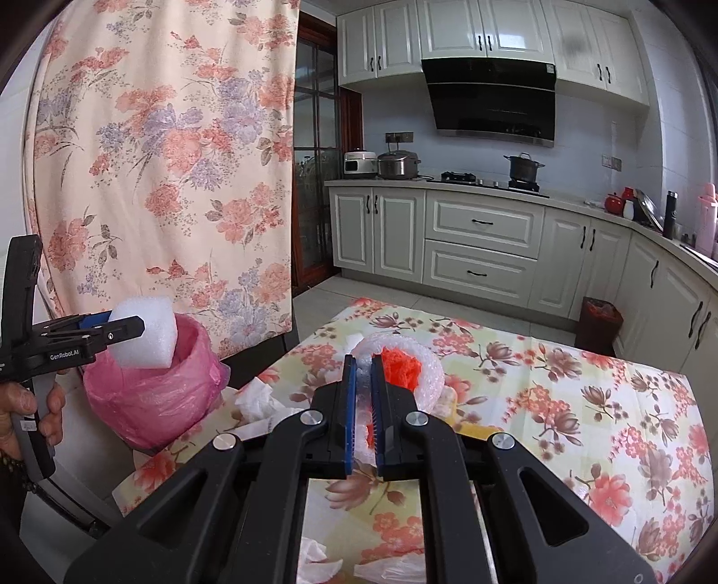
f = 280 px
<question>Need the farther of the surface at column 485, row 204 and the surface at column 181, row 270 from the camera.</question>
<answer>The surface at column 485, row 204.</answer>
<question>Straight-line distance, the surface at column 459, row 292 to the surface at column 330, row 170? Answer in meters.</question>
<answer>About 1.48 metres.</answer>
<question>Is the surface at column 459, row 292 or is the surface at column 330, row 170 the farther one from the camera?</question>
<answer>The surface at column 330, row 170.</answer>
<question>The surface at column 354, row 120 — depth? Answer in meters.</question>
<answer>About 2.11 metres.</answer>
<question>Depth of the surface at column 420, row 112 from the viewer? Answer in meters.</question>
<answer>About 1.84 metres.</answer>
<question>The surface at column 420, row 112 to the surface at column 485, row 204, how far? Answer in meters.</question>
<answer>About 1.07 metres.</answer>
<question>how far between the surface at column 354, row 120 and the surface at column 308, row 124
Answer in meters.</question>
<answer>About 0.49 metres.</answer>
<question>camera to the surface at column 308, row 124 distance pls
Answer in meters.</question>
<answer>About 1.87 metres.</answer>
